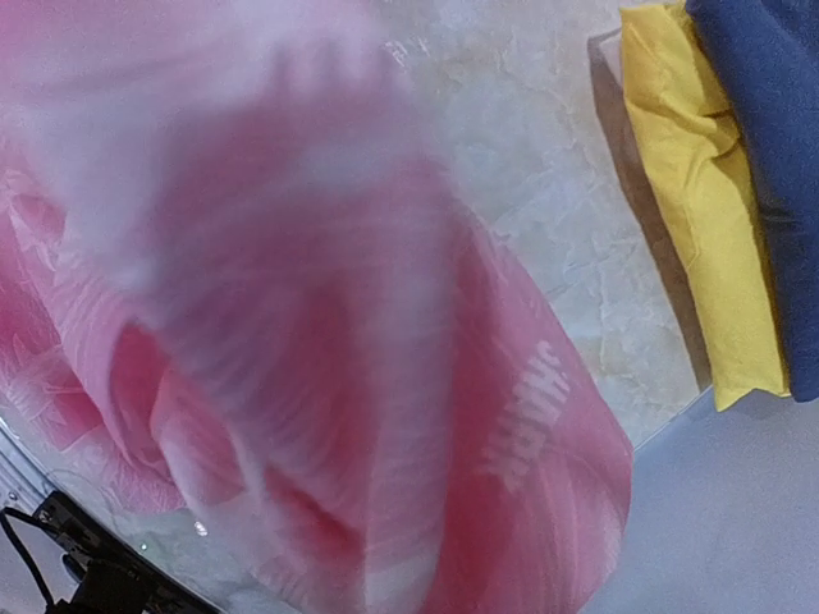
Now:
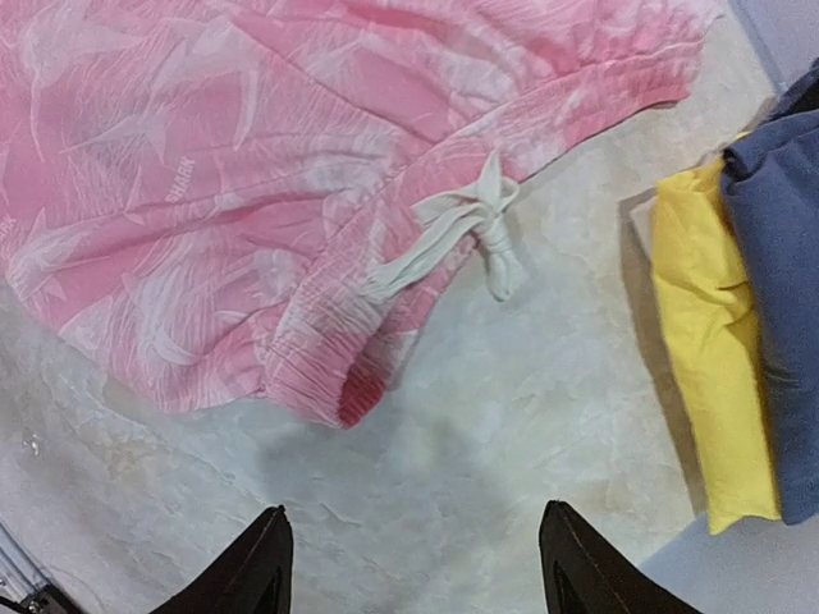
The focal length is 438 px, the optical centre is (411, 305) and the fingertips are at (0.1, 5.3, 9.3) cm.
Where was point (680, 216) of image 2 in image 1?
[643, 34]
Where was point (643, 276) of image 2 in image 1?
[619, 116]
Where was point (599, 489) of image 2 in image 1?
[592, 347]
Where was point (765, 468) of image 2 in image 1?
[770, 331]
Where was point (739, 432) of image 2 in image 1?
[737, 284]
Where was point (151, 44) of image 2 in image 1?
out of view
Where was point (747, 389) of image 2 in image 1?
[743, 234]
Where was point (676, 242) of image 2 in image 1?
[643, 61]
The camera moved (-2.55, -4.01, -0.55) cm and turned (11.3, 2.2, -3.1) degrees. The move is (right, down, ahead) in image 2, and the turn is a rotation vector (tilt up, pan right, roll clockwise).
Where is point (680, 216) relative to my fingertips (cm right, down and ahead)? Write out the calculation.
In image 1: (643, 34)
Lens distortion: too large to triangulate
Depth by eye ≈ 18.1 cm
Right of the camera ≈ 13.0 cm
Down from the camera ≈ -4.3 cm
From the fingertips = (right, down, depth) − fingertips = (13.0, -4.3, 18.1) − (0.1, 5.3, 9.3) = (12.9, -9.6, 8.8) cm
Between the fingers? no
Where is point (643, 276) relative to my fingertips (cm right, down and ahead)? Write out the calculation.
In image 1: (619, 116)
Lens distortion: too large to triangulate
Depth by eye ≈ 24.0 cm
Right of the camera ≈ 14.1 cm
Down from the camera ≈ -1.7 cm
From the fingertips = (right, down, depth) − fingertips = (14.1, -1.7, 24.0) − (0.1, 5.3, 9.3) = (14.0, -7.0, 14.7) cm
Between the fingers? no
